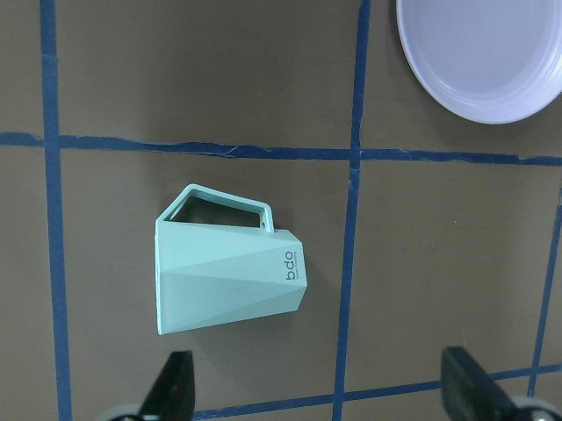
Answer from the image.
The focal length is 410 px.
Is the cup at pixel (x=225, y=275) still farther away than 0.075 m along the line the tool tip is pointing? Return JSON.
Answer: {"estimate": true}
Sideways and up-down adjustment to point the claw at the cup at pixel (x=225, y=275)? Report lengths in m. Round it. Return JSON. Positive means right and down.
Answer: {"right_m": -0.05, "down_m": 0.00}
